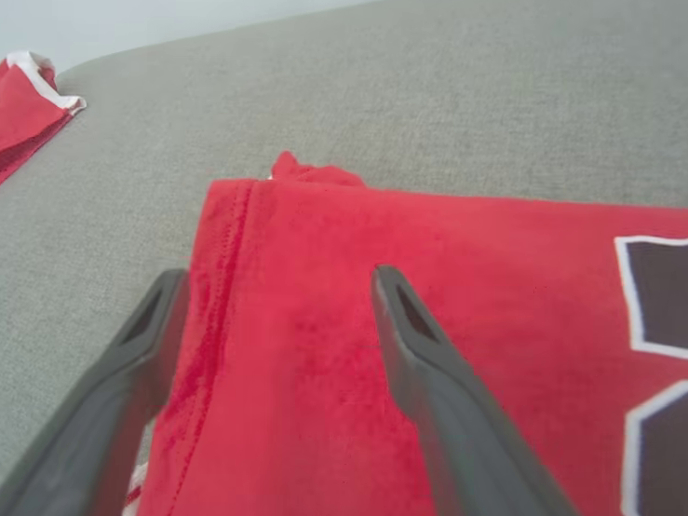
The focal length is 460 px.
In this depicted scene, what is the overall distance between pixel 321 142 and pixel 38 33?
78.6cm

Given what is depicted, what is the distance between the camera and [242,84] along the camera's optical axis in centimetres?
33.9

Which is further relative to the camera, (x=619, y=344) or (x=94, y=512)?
(x=619, y=344)

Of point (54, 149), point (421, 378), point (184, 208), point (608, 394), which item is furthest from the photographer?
point (54, 149)

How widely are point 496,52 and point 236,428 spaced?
0.249 meters

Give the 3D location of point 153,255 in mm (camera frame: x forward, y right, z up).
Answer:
(256, -112, 2)

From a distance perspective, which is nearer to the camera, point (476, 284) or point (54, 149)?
point (476, 284)

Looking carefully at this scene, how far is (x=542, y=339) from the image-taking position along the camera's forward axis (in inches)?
5.16

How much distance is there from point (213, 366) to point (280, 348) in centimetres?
2.7

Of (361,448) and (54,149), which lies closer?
(361,448)

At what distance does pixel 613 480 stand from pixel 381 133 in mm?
194

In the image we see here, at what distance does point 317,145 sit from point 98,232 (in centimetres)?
15.6

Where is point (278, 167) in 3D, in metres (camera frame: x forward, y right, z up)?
(0.228, -0.033, 0.046)

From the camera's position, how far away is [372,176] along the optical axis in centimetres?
23.8

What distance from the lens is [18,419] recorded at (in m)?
0.230

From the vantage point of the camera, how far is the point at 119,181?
31.1cm

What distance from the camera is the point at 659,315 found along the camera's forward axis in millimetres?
128

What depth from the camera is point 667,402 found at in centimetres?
11.4

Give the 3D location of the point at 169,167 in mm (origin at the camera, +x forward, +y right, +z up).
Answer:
(300, -119, 62)

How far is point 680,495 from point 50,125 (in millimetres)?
496

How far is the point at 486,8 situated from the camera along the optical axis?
1.021 ft

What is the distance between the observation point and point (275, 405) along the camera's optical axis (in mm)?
151

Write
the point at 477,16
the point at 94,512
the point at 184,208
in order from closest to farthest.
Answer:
1. the point at 94,512
2. the point at 184,208
3. the point at 477,16
